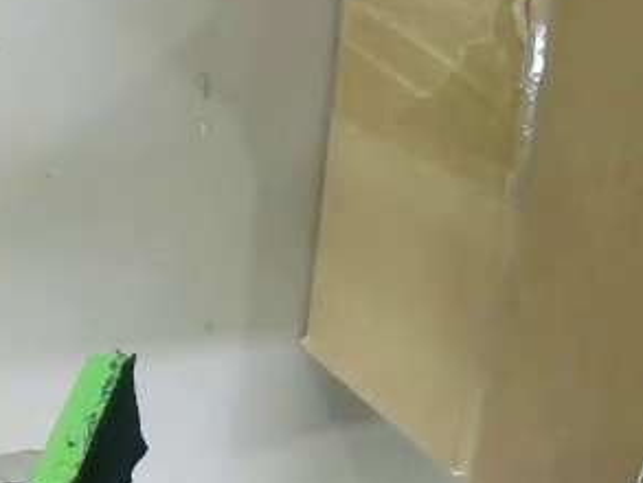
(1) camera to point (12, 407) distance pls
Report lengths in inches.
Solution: 11
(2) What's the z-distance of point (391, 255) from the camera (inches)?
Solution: 10
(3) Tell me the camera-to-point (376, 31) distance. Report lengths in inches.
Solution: 10
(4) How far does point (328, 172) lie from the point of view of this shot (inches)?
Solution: 12
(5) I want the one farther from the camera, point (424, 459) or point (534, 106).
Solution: point (424, 459)
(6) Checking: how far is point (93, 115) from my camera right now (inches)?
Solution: 10
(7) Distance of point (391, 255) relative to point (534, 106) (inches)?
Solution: 3
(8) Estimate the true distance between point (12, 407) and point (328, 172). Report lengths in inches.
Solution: 6
